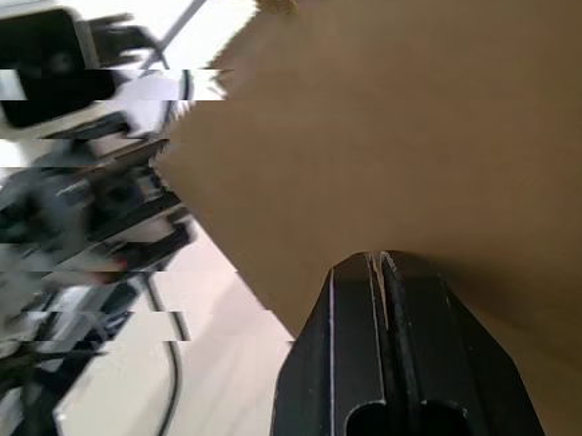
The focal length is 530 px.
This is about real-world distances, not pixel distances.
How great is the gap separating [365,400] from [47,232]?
18.8cm

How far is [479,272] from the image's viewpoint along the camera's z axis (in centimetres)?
8.7

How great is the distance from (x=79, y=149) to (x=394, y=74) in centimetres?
14.6

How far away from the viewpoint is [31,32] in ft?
0.634

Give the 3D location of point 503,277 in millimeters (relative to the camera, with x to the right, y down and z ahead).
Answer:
(35, 10, 85)

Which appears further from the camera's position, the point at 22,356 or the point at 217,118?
the point at 22,356

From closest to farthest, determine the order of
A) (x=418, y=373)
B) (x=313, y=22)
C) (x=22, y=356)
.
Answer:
(x=418, y=373)
(x=313, y=22)
(x=22, y=356)

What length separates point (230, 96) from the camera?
0.110 meters

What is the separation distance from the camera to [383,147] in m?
0.094

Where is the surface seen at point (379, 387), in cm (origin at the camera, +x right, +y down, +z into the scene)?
(1.1, 2.0, 6.3)

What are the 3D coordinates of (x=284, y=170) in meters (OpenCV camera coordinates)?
(-0.001, -0.010, 0.109)

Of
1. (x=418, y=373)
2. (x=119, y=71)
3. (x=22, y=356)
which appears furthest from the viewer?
(x=22, y=356)

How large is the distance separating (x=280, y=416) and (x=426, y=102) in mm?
54

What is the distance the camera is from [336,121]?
0.097 m

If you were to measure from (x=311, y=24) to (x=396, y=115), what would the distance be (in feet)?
0.068

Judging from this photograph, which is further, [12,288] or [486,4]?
[12,288]

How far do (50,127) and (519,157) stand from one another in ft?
0.565

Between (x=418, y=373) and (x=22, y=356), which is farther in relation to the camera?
(x=22, y=356)

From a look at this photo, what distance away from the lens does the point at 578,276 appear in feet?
0.256

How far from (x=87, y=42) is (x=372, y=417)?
0.189 m

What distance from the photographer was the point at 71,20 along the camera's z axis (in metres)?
0.200

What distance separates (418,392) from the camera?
0.205ft

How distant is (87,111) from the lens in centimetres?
20.2
